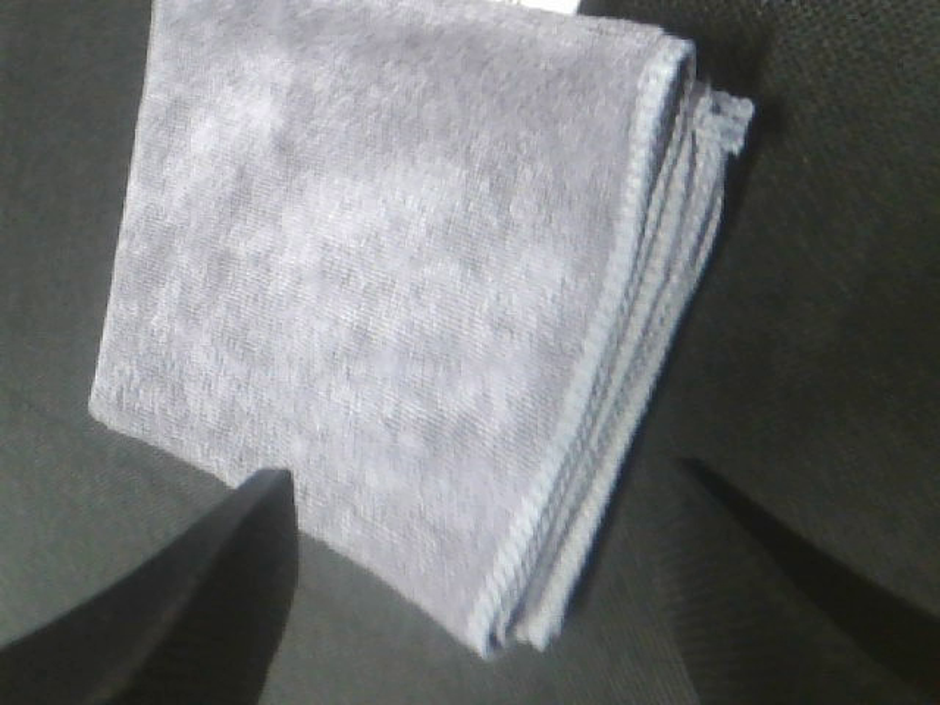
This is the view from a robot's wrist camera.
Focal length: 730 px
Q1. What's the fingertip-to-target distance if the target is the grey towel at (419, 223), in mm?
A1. 87

